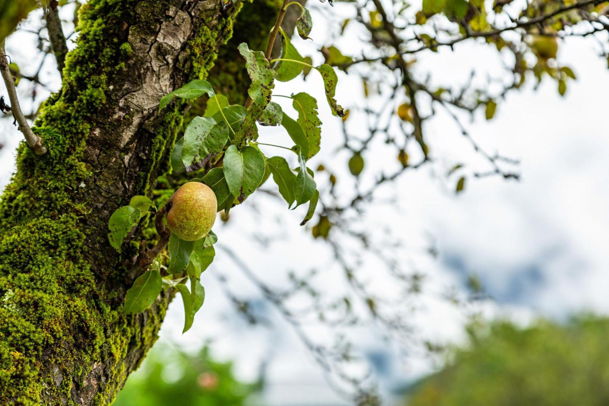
Looking at the pear at x=191, y=211, how wide is it? In millimeters, please. Around 50 mm.
Roughly how long would you say the leaf stem at x=293, y=61 is? In millimeters, please. Around 45 mm.
How wide is the thin twig at x=56, y=38 from the gripper's point of view? In millimeters, please. Around 18 mm.
Ranking the leaf stem at x=293, y=61 and the pear at x=191, y=211 by distance from the camera, which comes out farther? The leaf stem.
How long is the green leaf at x=308, y=121 please? In millimeters, please. Around 61 mm.
How far from the camera would you say the green leaf at x=308, y=121 is? In millimeters, please. Around 704 mm.
